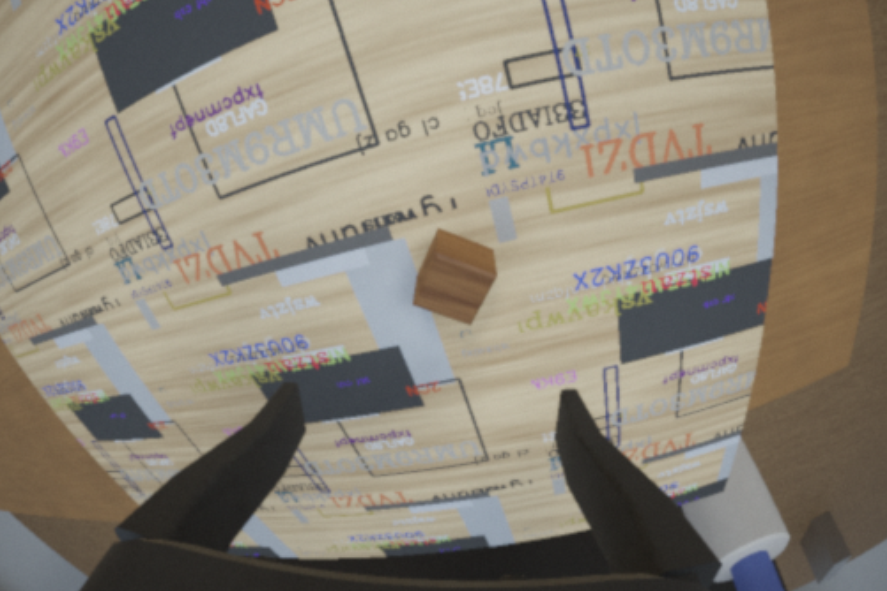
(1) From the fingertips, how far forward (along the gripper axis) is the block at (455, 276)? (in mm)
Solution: Approximately 45 millimeters.
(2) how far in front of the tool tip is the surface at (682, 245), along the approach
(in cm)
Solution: 6.9 centimeters ahead.
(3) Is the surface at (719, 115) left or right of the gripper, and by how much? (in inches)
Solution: For the surface at (719, 115): 4.3 inches to the right.
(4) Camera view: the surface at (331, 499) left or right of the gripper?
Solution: My answer: left.
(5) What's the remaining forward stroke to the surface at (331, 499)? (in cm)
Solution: 10.5 centimeters.
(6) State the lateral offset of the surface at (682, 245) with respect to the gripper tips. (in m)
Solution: Close to 0.102 meters to the right.
